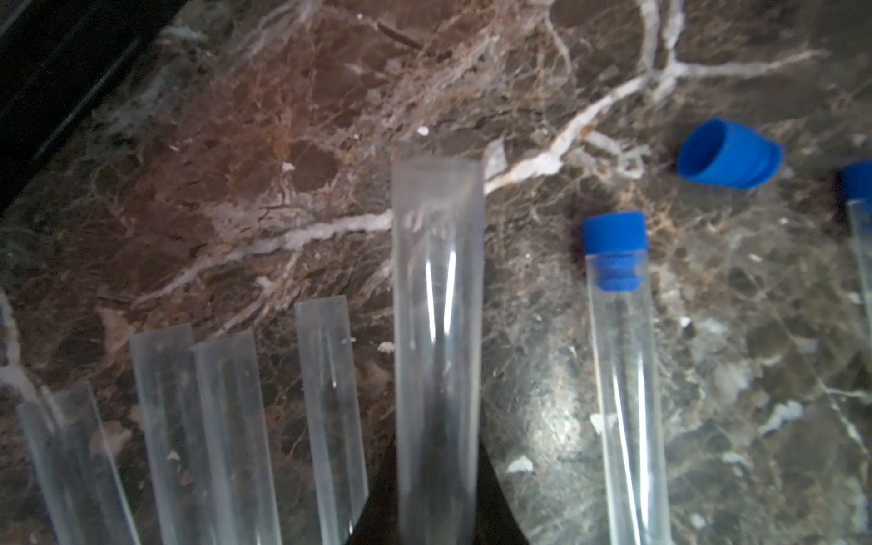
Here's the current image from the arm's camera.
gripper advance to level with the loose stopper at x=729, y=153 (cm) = 2.2
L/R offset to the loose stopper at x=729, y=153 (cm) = right 8.0
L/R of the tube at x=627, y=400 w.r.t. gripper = right
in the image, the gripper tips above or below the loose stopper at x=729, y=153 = below
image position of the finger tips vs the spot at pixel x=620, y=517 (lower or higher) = higher
